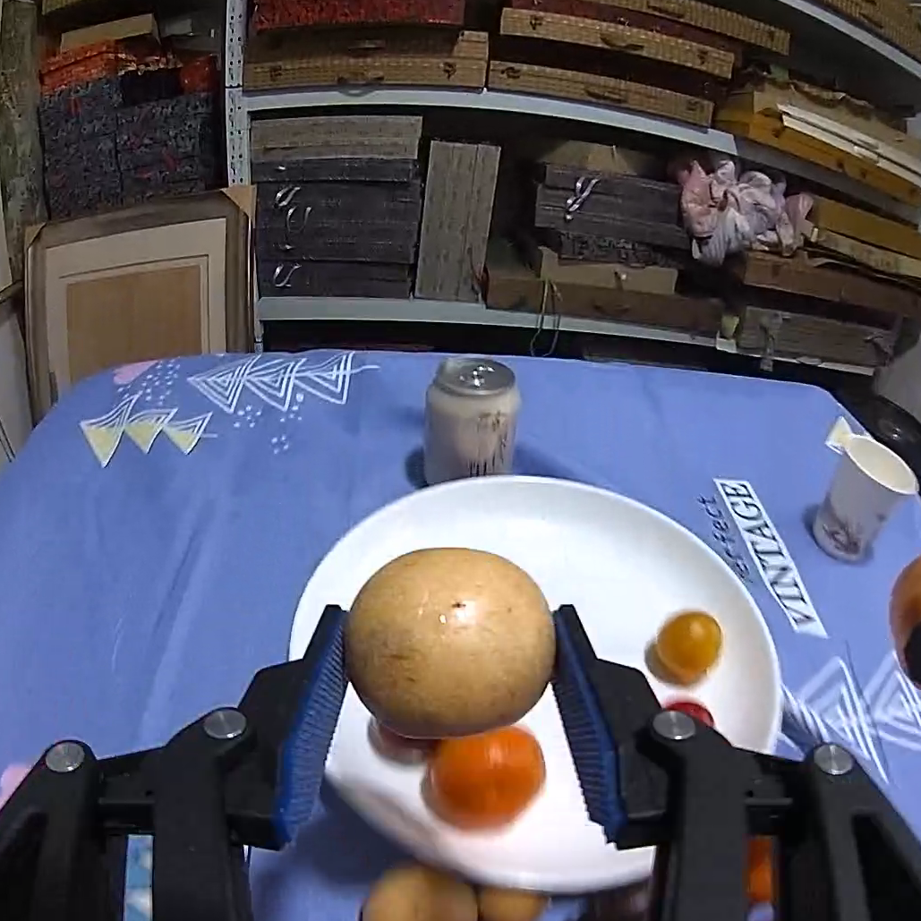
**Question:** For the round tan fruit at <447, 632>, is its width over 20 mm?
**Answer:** Yes.

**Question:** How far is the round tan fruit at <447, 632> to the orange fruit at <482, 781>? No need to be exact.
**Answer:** 125 mm.

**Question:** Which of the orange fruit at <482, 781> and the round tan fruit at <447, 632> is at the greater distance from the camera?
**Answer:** The orange fruit.

